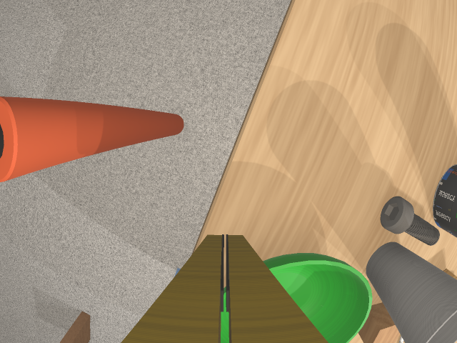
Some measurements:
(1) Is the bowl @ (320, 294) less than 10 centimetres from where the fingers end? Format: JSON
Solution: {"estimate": false}
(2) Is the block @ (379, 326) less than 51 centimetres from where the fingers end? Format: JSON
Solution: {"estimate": true}
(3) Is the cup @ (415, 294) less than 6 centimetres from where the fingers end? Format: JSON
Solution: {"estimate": false}
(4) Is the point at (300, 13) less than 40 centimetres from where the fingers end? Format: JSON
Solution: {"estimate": true}
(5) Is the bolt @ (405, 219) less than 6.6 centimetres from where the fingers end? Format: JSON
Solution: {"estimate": false}
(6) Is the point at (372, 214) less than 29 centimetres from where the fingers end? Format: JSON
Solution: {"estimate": true}
